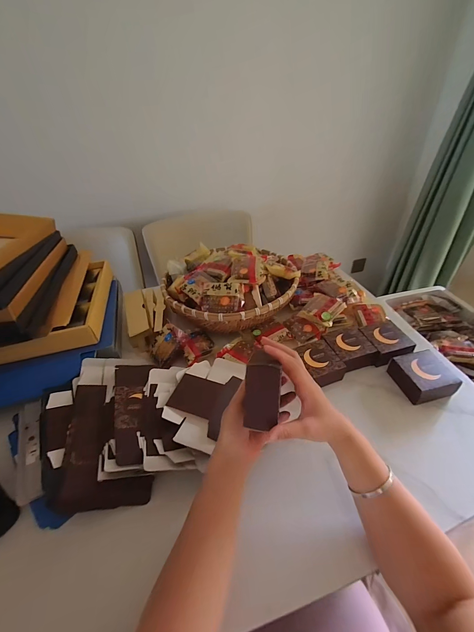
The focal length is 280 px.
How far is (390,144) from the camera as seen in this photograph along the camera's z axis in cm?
142.2

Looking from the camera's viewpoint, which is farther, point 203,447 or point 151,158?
point 151,158

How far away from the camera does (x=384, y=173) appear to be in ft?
4.887

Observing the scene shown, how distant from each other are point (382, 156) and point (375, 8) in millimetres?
569

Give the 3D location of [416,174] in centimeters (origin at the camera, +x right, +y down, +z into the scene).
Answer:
(91.9, -72.5, 141.7)

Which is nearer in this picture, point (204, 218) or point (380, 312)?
point (380, 312)

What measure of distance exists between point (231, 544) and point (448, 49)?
6.097 feet

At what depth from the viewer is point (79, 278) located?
0.753 metres

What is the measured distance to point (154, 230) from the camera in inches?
54.44

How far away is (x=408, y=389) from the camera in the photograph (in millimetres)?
535

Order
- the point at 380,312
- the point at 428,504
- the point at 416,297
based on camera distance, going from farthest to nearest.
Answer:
the point at 416,297
the point at 380,312
the point at 428,504

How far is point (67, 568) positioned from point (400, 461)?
54.4 cm

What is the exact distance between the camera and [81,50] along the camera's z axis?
1.030 meters

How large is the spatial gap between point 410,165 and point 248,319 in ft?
4.618

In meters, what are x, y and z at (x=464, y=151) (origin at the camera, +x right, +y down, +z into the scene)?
(0.841, -0.609, 1.022)

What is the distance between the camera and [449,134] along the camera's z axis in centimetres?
108.6

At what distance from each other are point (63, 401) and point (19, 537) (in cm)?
20.0

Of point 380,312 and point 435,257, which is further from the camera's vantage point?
point 435,257

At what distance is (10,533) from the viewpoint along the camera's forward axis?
0.427 meters

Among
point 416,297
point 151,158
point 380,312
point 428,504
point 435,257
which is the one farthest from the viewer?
point 151,158

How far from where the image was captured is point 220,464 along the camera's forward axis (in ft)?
1.241

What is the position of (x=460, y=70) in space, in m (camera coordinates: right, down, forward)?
(0.896, -0.985, 1.108)

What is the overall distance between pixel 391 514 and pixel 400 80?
5.677ft
